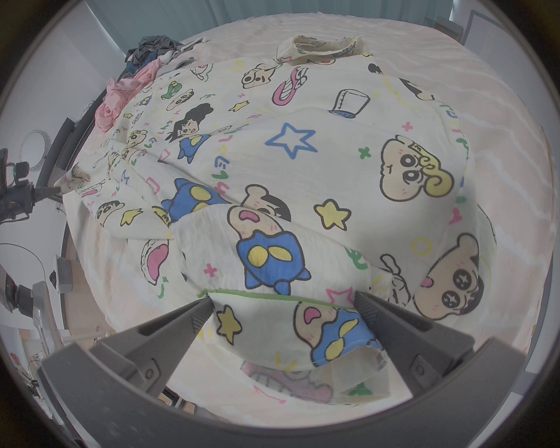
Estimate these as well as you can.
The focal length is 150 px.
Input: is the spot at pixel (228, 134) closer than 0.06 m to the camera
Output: No.
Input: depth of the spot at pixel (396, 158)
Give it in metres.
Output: 0.062 m or so.
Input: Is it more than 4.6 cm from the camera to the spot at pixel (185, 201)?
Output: Yes.
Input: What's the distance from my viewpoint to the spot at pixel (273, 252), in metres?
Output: Roughly 0.078 m from the viewpoint.
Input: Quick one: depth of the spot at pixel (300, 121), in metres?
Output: Around 0.079 m.
